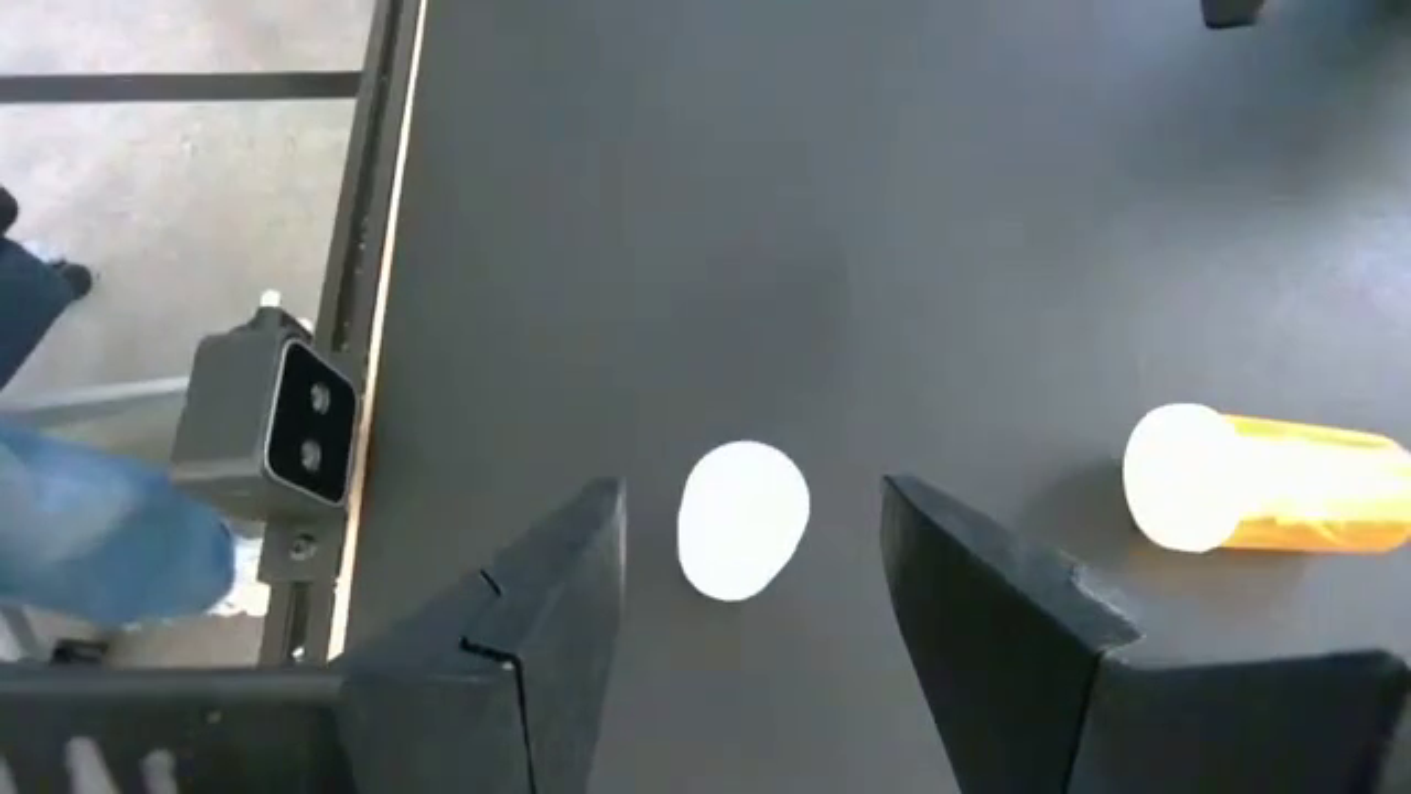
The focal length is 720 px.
will need to grip the white cap at (1187, 488), how wide is it
Reply in plain English. -> Close to 3.8 cm.
Camera-to-white cap at (1187, 488) range? Reply in plain English. -> Depth: 21.7 cm.
